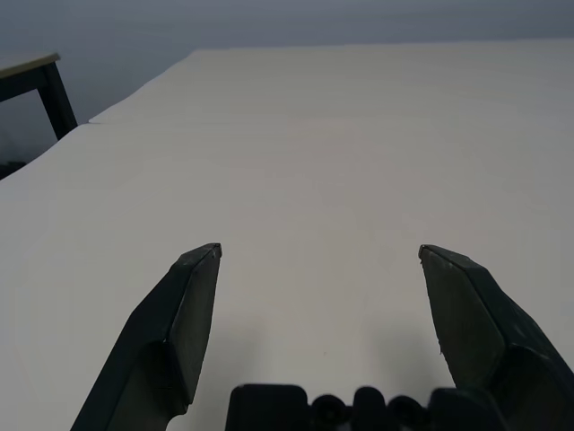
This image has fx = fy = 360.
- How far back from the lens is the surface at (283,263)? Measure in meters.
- Around 0.20 meters.
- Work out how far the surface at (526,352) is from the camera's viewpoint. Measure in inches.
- About 3 inches from the camera.
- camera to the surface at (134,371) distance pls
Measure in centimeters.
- About 7 centimeters.
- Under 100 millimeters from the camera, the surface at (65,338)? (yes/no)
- No
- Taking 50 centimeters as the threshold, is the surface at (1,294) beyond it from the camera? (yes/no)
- No
